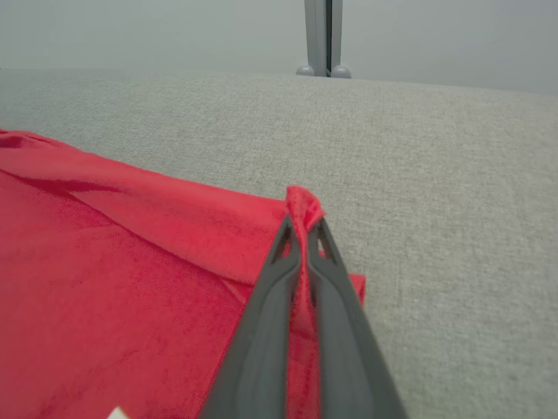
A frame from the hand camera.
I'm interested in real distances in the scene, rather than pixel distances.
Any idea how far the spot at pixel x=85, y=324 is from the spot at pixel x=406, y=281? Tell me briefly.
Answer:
About 14.2 centimetres apart.
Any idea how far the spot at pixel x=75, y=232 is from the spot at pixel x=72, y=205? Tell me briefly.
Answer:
About 2.4 centimetres apart.
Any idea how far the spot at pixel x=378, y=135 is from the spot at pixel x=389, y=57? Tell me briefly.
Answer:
About 37.9 centimetres apart.
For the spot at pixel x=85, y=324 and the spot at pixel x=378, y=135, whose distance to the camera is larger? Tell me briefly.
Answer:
The spot at pixel x=378, y=135.
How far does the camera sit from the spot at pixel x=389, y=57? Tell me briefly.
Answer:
Estimated at 48.1 centimetres.
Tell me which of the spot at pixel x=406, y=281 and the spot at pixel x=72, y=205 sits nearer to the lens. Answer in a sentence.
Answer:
That would be the spot at pixel x=406, y=281.
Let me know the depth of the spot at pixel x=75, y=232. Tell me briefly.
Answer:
Looks like 16.1 centimetres.
